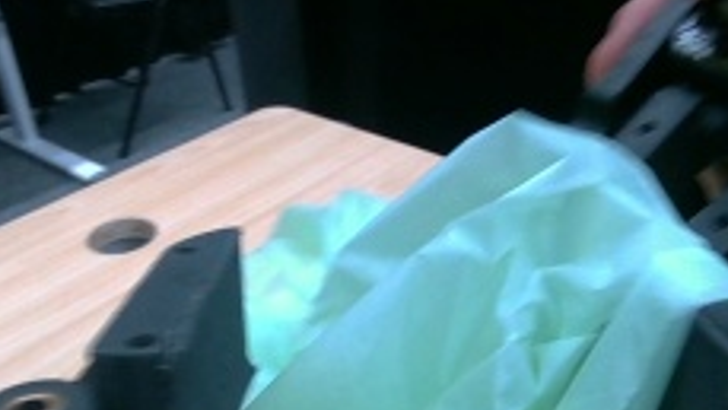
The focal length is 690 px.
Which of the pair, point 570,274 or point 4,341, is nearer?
point 570,274

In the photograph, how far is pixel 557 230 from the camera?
10.0 cm

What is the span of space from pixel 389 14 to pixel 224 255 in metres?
1.328

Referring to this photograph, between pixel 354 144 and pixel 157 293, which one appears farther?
pixel 354 144

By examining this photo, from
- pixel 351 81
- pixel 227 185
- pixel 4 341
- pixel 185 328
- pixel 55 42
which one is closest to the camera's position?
pixel 185 328

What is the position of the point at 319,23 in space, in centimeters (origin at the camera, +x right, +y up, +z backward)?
(-9.3, 37.7, -149.3)

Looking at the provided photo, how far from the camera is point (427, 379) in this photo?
94 mm

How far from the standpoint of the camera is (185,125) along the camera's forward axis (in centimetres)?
218.1

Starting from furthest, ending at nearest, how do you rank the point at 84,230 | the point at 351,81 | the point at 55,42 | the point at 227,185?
the point at 55,42
the point at 351,81
the point at 227,185
the point at 84,230

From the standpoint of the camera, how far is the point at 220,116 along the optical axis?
88.21 inches

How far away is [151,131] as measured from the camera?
2139 millimetres

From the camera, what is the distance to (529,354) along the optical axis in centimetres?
9.2

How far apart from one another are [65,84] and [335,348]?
2.476m

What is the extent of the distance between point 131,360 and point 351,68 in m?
1.444

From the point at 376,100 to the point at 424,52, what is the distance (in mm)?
166

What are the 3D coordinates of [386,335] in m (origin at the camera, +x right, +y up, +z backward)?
(0.003, -0.018, -0.095)

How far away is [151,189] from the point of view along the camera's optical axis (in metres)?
0.567

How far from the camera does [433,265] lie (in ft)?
0.320

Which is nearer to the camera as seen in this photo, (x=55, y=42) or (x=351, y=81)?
(x=351, y=81)

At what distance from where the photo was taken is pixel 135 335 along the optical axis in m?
0.077

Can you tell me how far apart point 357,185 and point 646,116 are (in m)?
0.395

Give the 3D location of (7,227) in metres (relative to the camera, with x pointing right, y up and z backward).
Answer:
(-0.267, -0.017, -0.516)

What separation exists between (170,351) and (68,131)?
230.0 centimetres
